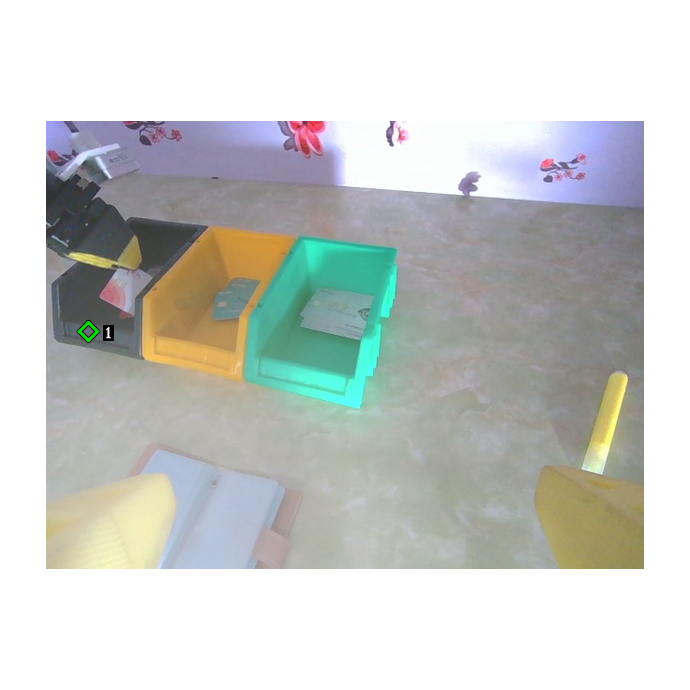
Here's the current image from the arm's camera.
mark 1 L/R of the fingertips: left
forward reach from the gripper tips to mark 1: 0.305 meters
